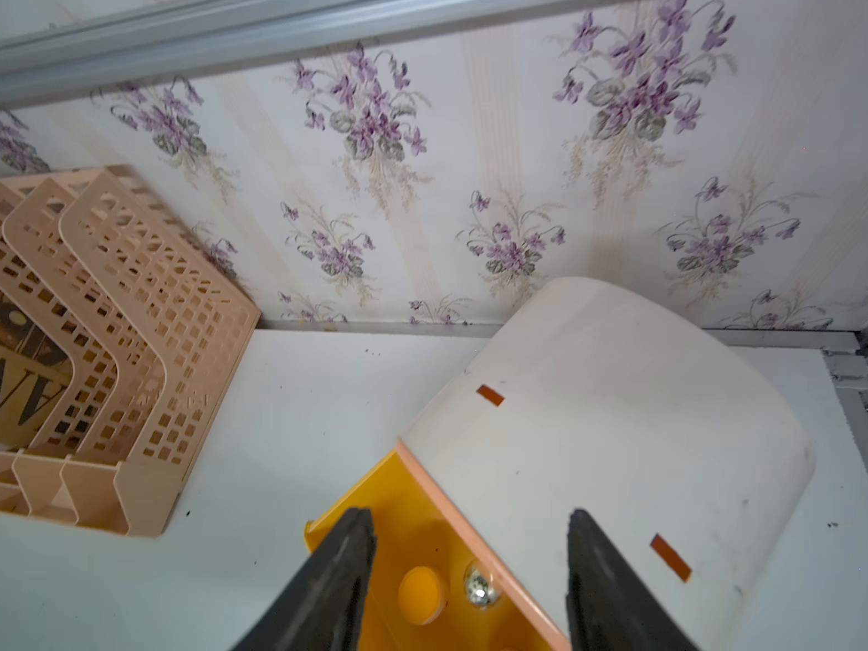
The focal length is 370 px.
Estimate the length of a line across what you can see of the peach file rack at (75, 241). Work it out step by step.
Real size: about 40.1 cm
Edge pixels: (66, 523), (120, 176)
Size in the image = sqrt((120 - 66)^2 + (523 - 176)^2) = 351 px
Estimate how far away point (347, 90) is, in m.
0.324
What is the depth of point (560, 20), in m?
0.262
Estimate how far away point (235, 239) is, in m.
0.502
